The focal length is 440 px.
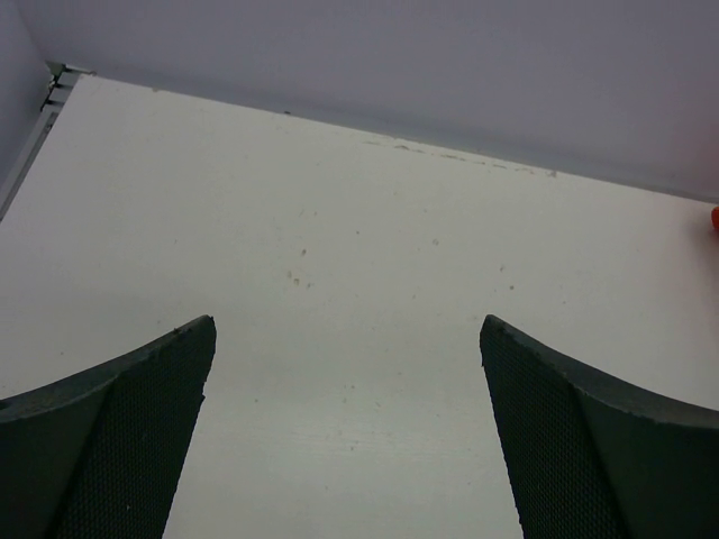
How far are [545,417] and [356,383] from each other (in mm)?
359

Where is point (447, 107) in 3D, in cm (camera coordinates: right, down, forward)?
(10.9, -22.3, 58.7)

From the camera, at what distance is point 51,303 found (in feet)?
1.37

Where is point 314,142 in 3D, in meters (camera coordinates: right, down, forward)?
(-0.069, -0.172, 0.575)

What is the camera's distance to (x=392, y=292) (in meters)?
0.50

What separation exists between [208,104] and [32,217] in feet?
0.80

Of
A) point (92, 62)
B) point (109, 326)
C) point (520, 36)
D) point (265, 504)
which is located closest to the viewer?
point (265, 504)

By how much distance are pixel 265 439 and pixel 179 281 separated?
18.5 cm

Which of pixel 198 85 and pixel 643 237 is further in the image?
pixel 643 237

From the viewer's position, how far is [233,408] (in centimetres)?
41.1

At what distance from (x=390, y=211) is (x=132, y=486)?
0.48 meters

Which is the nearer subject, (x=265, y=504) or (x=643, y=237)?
(x=265, y=504)

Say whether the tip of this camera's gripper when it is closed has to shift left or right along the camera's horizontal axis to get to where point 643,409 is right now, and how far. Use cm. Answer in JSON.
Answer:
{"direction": "right", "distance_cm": 5.8}

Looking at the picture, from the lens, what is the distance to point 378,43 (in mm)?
510

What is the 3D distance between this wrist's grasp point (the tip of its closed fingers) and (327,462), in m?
0.30

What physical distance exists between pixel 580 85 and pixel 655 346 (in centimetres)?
34.1

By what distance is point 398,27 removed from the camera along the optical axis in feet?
1.62

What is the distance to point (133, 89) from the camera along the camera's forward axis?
1.803 ft

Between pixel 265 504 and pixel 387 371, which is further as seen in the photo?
pixel 387 371

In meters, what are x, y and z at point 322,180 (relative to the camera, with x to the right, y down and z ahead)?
(-0.055, -0.117, 0.550)

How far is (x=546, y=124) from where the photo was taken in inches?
23.74

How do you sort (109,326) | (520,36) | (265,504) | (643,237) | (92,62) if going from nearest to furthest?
1. (265,504)
2. (109,326)
3. (520,36)
4. (92,62)
5. (643,237)

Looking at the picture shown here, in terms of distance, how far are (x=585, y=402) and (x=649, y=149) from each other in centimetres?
69.8

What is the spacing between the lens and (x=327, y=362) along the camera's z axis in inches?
17.69

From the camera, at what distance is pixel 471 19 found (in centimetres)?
47.9

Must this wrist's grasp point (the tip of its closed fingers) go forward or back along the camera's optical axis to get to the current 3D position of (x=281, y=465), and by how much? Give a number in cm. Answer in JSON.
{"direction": "forward", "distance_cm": 24.9}

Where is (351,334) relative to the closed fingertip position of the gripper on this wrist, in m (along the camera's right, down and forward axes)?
(-0.009, 0.041, 0.321)
